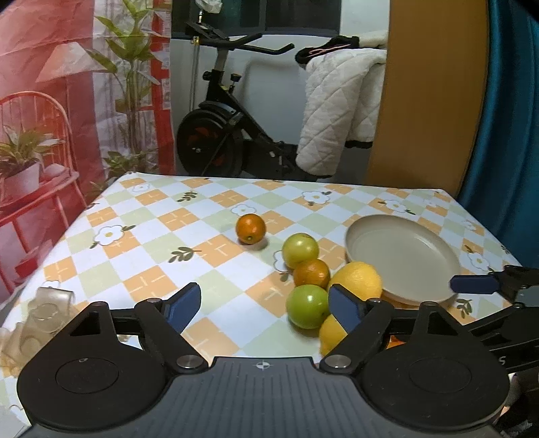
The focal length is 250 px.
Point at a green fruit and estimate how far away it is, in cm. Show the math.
Pixel: (307, 308)
Edges: (305, 284), (309, 329)
Size in the image = √((309 − 305)² + (329 − 284)²) = 45 px
True size ≈ 4.5 cm
Distance = focal length × true size ÷ size in the image = 250 × 4.5 ÷ 45 = 25.0 cm
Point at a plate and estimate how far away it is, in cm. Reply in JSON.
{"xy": [416, 265], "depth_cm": 32.7}
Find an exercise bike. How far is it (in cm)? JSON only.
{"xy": [219, 140], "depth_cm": 122.9}
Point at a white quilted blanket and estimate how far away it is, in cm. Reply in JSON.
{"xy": [345, 81], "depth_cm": 70.8}
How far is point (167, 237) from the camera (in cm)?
36.6
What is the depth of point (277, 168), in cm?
117.5
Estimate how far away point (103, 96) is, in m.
0.678
